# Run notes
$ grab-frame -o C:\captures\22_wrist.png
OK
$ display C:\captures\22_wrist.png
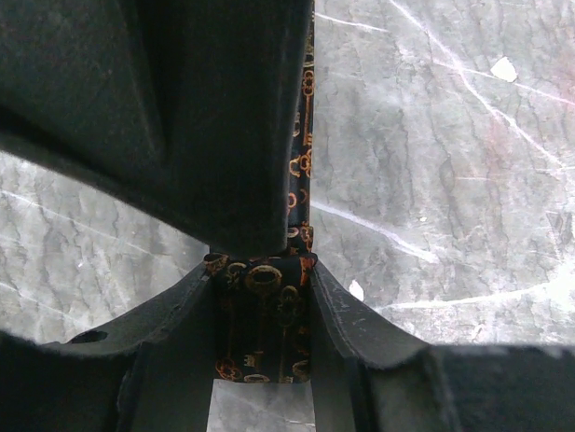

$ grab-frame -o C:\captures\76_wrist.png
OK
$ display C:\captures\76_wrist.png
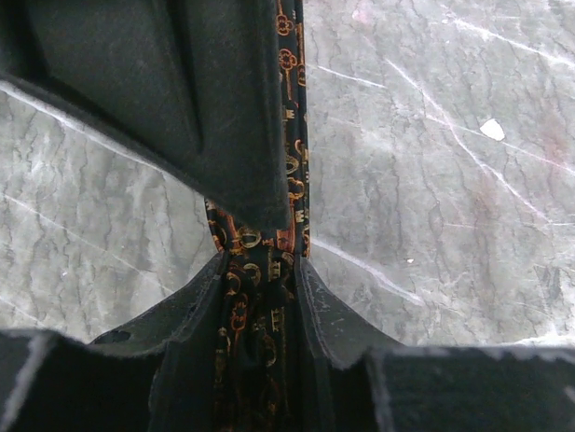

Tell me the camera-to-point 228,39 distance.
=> About 7.8 centimeters.
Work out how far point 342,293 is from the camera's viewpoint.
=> About 15.2 centimeters.
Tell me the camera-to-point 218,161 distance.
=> About 9.3 centimeters.
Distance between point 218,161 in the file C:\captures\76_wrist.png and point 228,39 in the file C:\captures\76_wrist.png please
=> About 2.7 centimeters.
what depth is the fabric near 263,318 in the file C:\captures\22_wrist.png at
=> About 12.5 centimeters.
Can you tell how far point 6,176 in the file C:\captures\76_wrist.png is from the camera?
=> About 17.0 centimeters.
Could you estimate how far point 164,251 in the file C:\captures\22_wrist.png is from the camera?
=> About 15.7 centimeters.
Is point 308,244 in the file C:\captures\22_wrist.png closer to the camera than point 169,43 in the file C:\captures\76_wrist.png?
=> No.
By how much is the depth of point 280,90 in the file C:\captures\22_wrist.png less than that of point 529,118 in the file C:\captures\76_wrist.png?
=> 10.8 centimeters.
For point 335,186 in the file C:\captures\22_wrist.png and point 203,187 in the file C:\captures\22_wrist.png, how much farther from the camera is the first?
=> About 8.3 centimeters.
